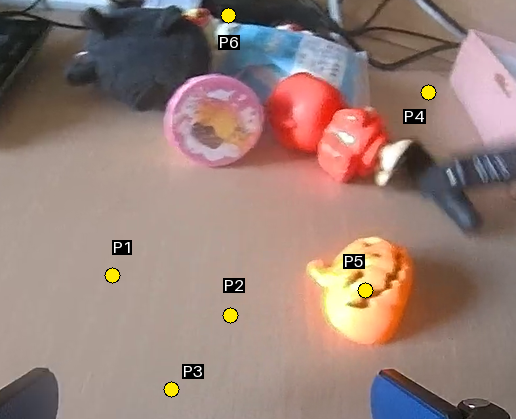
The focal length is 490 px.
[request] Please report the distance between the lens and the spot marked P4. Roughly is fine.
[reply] 46 centimetres
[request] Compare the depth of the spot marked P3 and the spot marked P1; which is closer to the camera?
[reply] The spot marked P3
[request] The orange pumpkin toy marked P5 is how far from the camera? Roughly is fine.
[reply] 22 centimetres
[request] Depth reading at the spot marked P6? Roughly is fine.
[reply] 45 centimetres
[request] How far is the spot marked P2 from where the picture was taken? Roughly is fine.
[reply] 23 centimetres
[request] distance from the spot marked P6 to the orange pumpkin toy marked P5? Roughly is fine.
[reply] 33 centimetres
